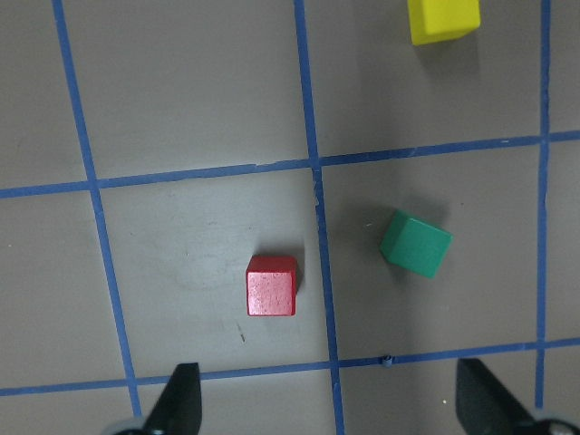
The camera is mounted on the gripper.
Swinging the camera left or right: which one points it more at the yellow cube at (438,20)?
right
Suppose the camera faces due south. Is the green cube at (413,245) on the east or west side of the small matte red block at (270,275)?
west
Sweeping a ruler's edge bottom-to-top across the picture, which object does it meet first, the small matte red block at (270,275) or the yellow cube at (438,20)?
the small matte red block
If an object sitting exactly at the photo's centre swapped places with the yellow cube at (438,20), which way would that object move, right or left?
right
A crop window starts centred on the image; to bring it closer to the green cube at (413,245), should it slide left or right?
right
